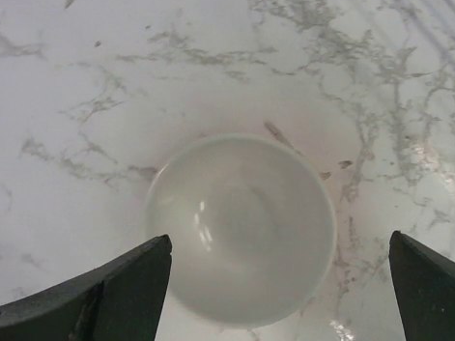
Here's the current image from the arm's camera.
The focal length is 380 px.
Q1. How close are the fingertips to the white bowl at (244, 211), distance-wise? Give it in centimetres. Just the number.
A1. 12.3

